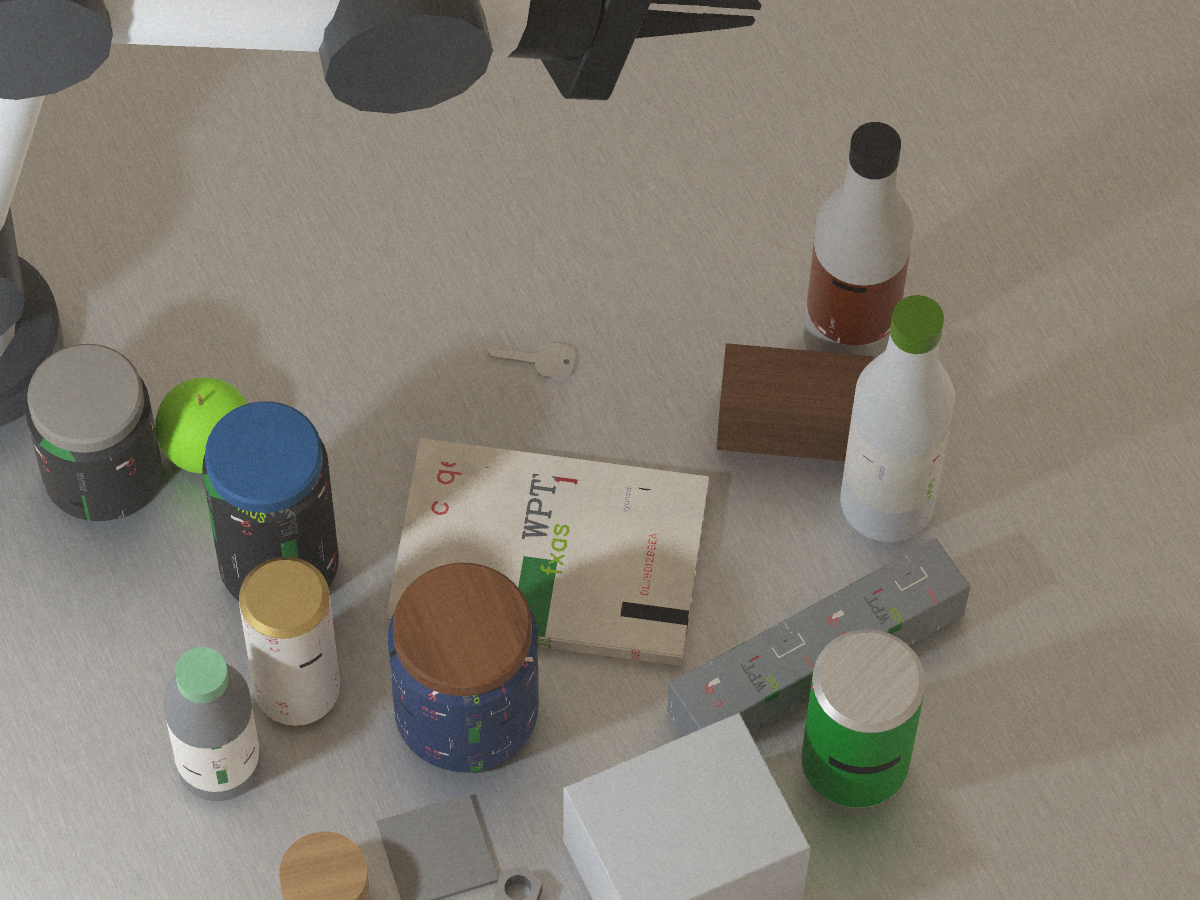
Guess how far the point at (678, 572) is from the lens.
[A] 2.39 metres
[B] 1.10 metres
A
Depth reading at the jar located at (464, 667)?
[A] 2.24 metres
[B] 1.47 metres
A
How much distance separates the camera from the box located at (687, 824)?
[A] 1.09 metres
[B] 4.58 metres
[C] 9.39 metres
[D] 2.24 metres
D
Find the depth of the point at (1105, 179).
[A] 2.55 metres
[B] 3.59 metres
A
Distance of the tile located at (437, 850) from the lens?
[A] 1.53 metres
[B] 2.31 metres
B
